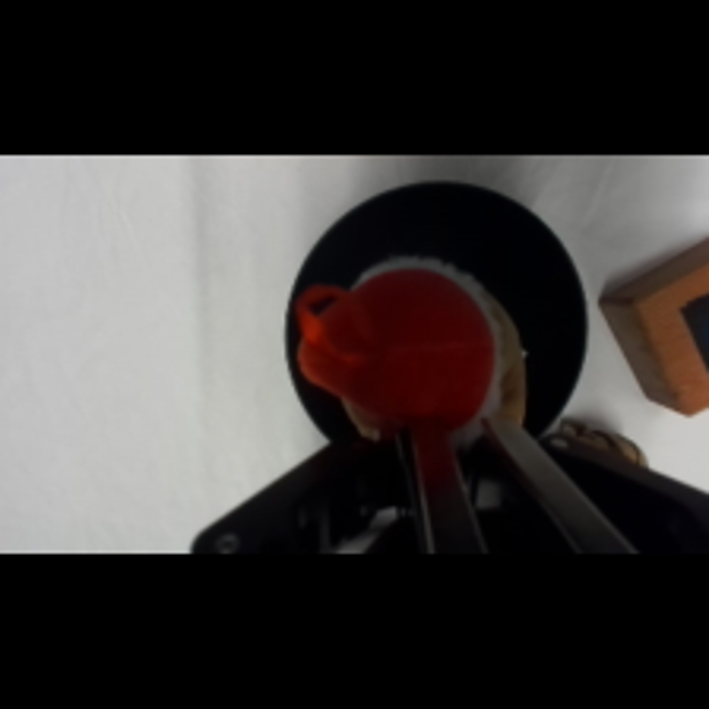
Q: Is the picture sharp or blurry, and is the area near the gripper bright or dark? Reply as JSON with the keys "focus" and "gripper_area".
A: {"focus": "blurry", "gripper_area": "dark"}
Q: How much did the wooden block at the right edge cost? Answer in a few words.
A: Can't tell from the photo.
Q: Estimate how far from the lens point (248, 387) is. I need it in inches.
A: 11.9
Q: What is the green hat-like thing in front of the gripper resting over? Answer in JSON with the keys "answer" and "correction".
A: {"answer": "a round black dish or plate", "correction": "the hat-like thing is red, not green"}
